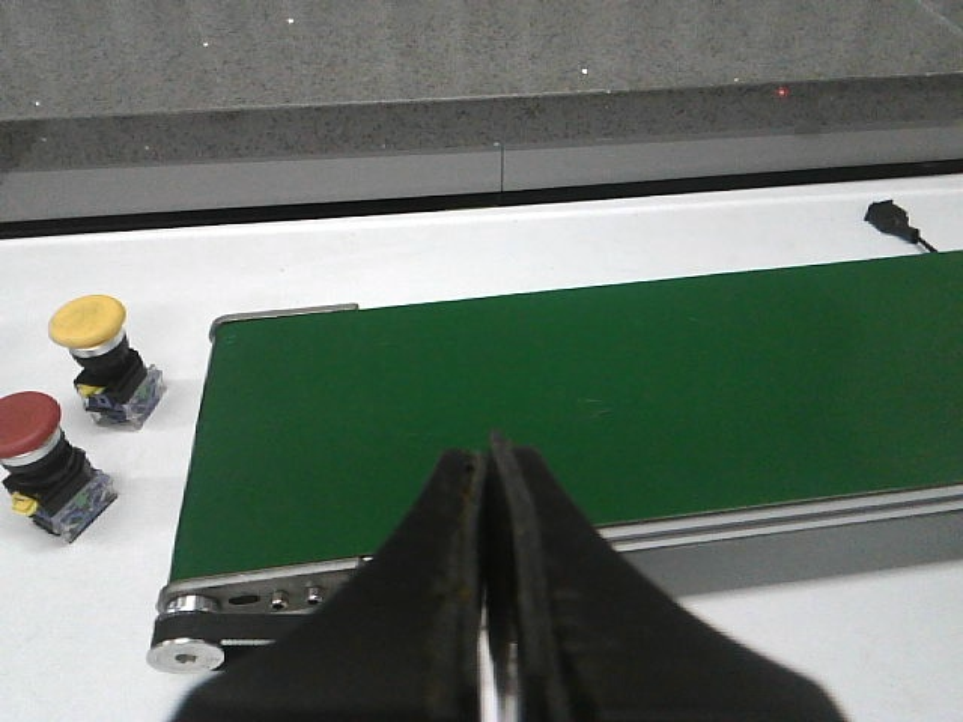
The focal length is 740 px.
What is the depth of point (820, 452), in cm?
33.6
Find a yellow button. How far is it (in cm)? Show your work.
Position in the image: (85, 322)
Edge pixels: (50, 321), (122, 321)
Size in pixels = 122 − 50 = 72 px
True size ≈ 3.6 cm
Depth = focal length × true size ÷ size in pixels = 740 × 3.6 ÷ 72 = 37.0 cm
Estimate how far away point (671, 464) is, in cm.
33.2
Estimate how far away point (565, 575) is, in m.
0.079
